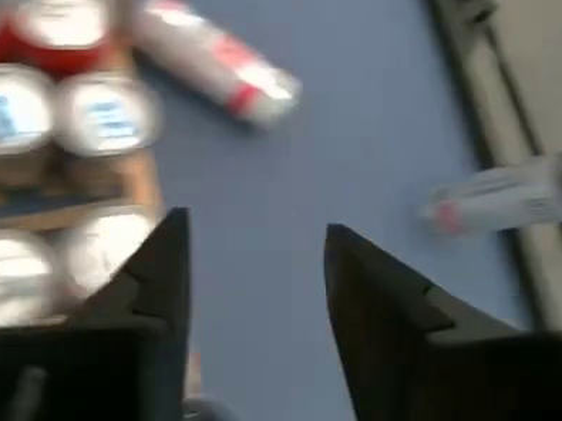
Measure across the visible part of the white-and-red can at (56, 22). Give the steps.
Real size ≈ 6.0 cm
Edge pixels: (10, 22), (113, 22)
Apparent size = 113 − 10 = 103 px
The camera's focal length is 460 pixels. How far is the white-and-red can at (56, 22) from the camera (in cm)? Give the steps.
Depth = focal length × real size / apparent size = 460 × 6.0 / 103 = 26.8 cm
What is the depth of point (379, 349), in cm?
7.7
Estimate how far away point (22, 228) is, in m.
0.355
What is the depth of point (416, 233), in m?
0.507
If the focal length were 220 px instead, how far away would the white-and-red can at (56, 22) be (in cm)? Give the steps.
Depth = focal length × real size / apparent size = 220 × 6.0 / 103 = 12.8 cm
